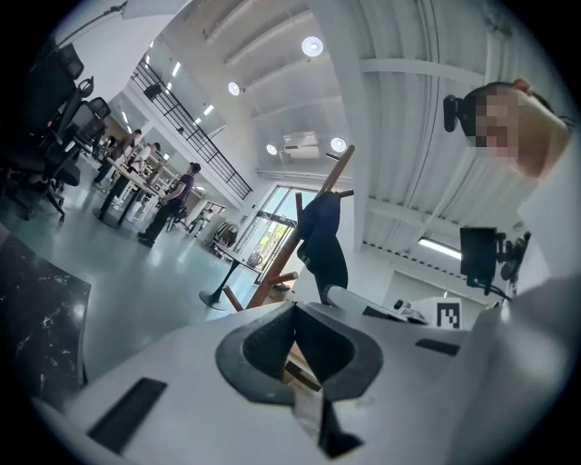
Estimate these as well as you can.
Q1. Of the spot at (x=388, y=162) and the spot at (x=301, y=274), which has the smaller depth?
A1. spot at (x=388, y=162)

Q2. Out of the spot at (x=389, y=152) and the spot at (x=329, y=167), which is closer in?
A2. spot at (x=389, y=152)

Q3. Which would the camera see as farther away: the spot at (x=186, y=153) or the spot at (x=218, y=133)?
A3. spot at (x=218, y=133)

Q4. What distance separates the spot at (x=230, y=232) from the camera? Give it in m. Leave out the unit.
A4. 4.65

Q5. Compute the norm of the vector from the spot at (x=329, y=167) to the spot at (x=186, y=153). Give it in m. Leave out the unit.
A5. 4.82

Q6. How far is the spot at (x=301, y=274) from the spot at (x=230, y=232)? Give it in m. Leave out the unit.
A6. 2.89

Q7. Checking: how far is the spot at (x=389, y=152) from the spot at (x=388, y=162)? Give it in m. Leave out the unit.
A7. 0.15

